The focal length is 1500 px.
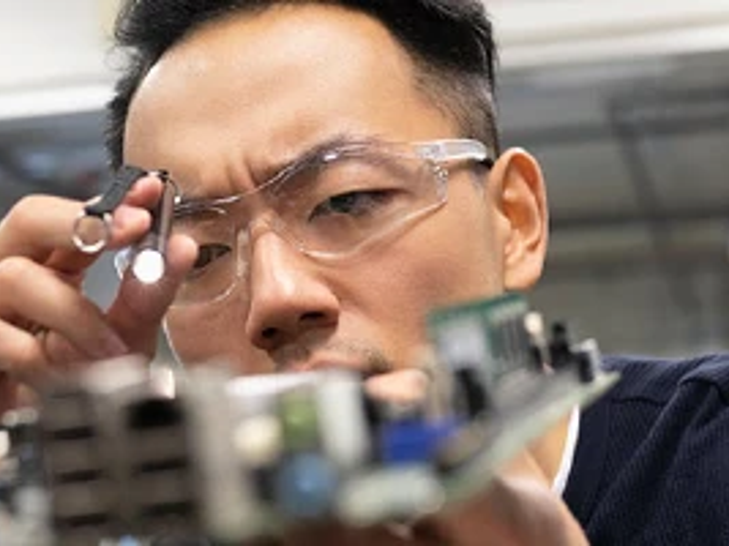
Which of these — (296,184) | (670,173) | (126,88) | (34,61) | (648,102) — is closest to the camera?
(296,184)

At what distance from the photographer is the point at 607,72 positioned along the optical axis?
3.67 meters

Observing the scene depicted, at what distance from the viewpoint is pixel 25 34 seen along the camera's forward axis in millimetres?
3725

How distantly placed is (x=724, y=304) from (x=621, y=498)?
23.0ft

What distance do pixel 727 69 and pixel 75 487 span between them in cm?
404

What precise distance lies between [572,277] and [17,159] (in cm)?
335

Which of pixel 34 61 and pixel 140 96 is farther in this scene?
pixel 34 61

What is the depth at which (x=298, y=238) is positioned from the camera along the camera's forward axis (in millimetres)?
1131

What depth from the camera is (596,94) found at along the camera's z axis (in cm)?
558

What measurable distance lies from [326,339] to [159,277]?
19 centimetres

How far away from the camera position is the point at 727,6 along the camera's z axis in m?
3.44

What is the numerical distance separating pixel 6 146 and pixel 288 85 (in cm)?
448

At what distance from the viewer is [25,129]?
3866 millimetres

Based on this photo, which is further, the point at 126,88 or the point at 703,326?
the point at 703,326

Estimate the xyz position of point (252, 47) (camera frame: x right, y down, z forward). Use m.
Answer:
(-0.10, -0.19, 1.28)

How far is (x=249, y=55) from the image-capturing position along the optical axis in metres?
1.27

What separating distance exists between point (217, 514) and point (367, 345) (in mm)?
627

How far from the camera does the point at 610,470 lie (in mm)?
1355

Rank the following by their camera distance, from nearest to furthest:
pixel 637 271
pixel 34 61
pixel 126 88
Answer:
pixel 126 88 → pixel 34 61 → pixel 637 271

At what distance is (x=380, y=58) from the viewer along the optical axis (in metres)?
1.31

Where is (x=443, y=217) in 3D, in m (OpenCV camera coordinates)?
(0.06, -0.05, 1.23)

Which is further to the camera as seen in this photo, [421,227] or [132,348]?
[421,227]

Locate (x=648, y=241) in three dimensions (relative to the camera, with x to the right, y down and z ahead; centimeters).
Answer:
(142, -16, 765)
